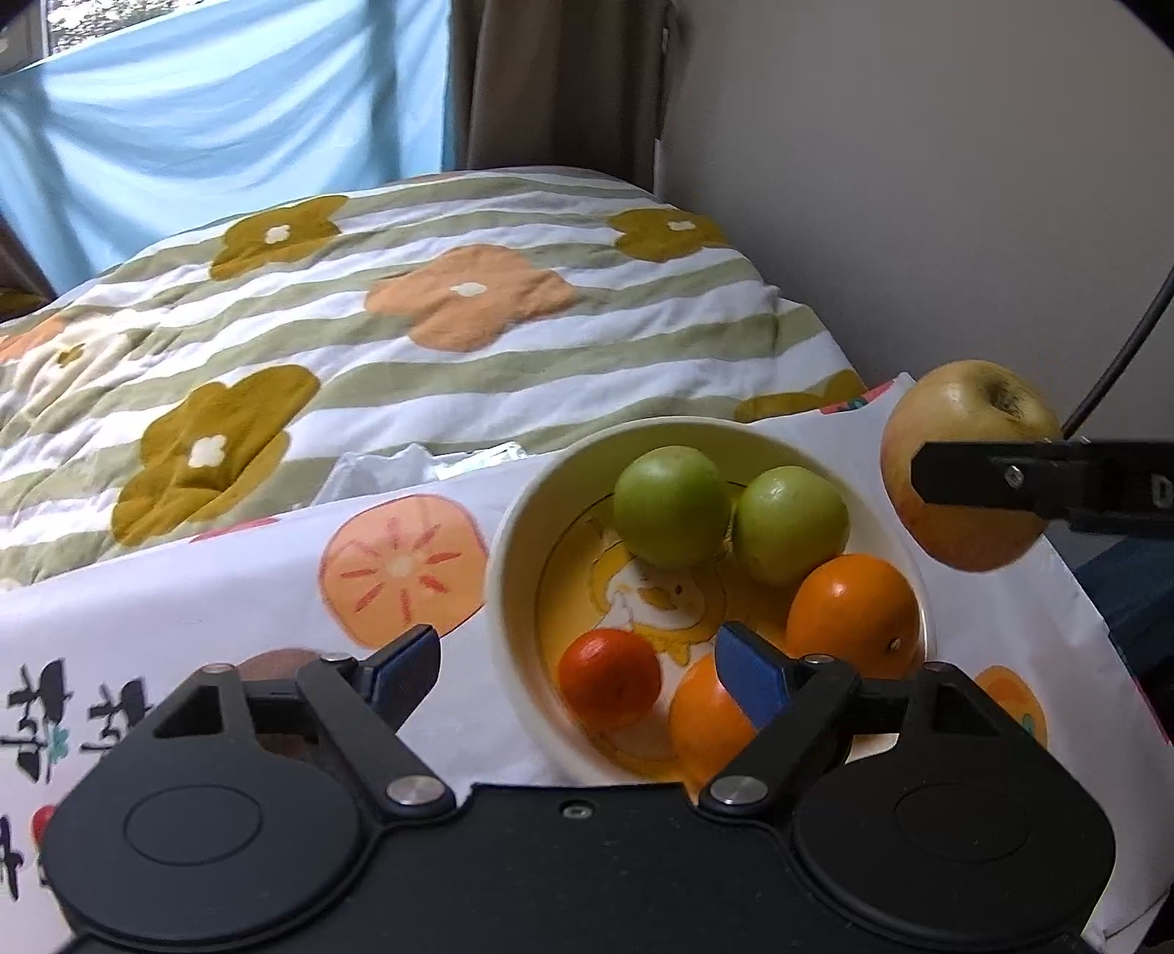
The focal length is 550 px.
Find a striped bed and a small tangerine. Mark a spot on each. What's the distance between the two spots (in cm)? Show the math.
Striped bed: pixel (441, 294), depth ≈ 71.5 cm
Small tangerine: pixel (610, 679), depth ≈ 18.8 cm
Gap across the image ≈ 41.7 cm
Depth gap = 71.5 − 18.8 = 52.7 cm
Straight-line distance = √(gap across the image² + depth gap²) = √(41.7² + 52.7²) = 67.2 cm
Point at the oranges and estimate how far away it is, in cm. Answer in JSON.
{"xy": [855, 617], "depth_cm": 18.8}
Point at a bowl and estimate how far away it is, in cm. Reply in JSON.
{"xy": [507, 588], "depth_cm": 21.5}
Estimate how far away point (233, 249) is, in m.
0.802
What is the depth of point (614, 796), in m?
0.063
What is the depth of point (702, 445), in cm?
27.9
